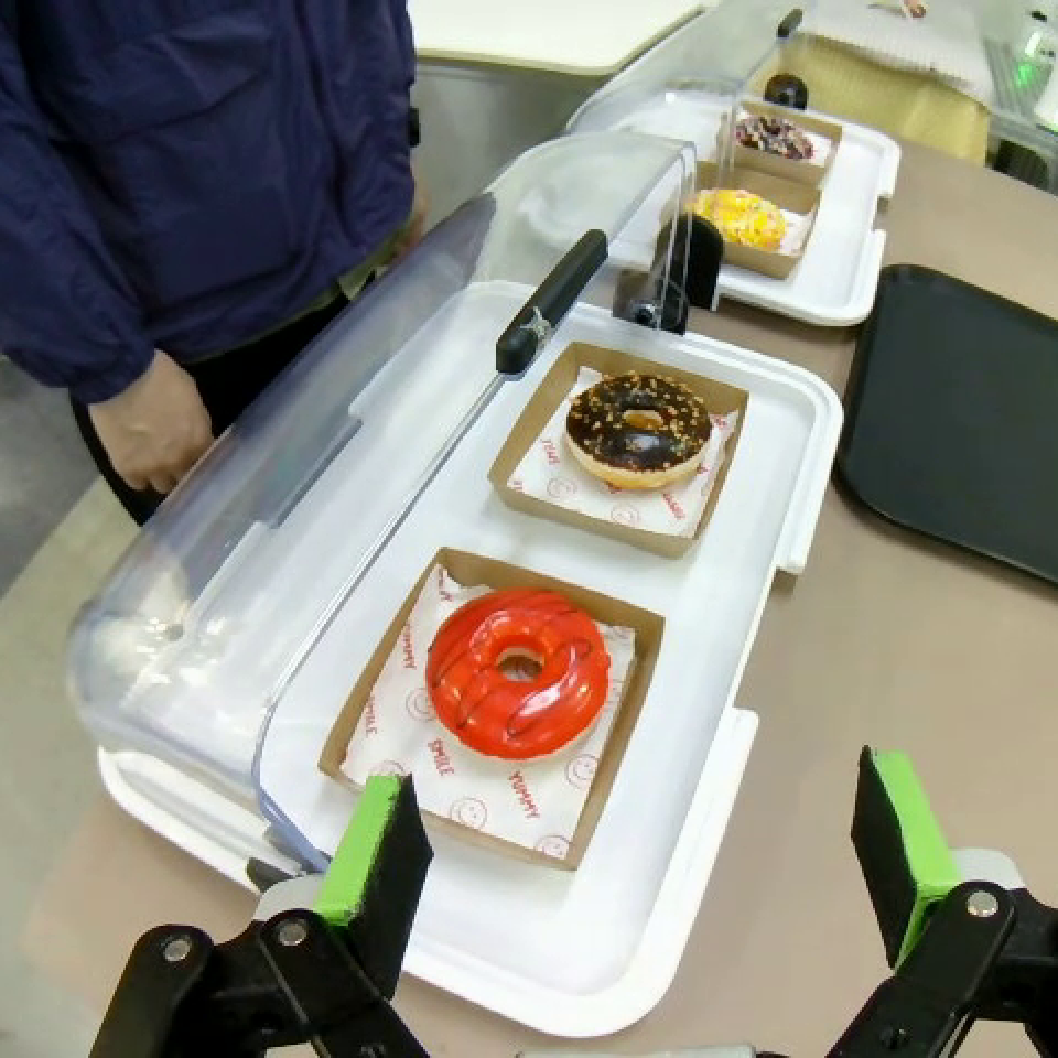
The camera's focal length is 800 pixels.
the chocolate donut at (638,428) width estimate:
9 centimetres
